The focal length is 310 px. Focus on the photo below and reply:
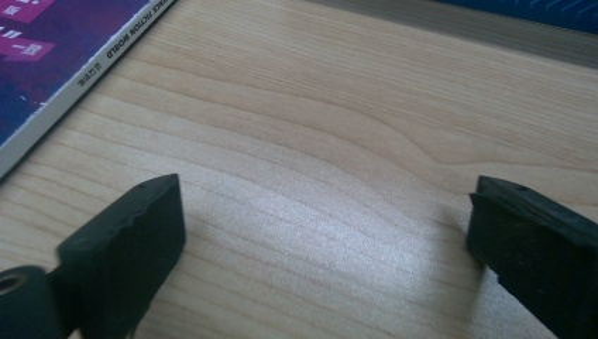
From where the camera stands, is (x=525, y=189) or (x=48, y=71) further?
(x=48, y=71)

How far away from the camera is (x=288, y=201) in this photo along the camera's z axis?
0.102 m

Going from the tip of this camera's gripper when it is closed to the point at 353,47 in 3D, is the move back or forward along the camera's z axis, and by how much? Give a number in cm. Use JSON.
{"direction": "forward", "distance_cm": 2.2}

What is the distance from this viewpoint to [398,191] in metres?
0.103

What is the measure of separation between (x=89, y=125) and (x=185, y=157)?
4.2 centimetres

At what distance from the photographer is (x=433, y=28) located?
0.459ft

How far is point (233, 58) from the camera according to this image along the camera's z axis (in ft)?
0.432

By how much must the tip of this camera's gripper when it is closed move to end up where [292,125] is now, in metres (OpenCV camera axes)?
(-0.011, -0.023, 0.003)

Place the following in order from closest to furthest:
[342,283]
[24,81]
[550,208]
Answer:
[550,208] → [342,283] → [24,81]

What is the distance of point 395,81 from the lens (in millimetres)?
126

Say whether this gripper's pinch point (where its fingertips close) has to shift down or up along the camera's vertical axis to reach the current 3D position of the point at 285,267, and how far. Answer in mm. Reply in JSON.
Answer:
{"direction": "down", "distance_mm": 23}

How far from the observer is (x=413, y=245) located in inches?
3.74

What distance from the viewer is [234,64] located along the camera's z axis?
130 mm

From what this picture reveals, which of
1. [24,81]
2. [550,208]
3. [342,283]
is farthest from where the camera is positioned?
[24,81]

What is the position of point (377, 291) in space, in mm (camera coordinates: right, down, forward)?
(23, 36, 89)

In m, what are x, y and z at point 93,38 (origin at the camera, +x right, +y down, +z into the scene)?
(-0.084, -0.053, 0.125)

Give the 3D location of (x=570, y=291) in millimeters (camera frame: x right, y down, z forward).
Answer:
(53, 24, 60)

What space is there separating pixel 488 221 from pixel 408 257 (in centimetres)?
2.6

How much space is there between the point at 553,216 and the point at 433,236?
0.114 feet

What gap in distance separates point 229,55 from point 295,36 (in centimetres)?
3.1

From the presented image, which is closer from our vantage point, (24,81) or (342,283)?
(342,283)

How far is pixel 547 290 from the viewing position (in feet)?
0.209

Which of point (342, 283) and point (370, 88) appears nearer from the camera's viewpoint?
point (342, 283)

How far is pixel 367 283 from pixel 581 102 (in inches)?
4.47

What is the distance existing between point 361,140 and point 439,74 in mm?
48

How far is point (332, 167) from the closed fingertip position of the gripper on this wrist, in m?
0.009

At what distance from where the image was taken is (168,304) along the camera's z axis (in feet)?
0.287
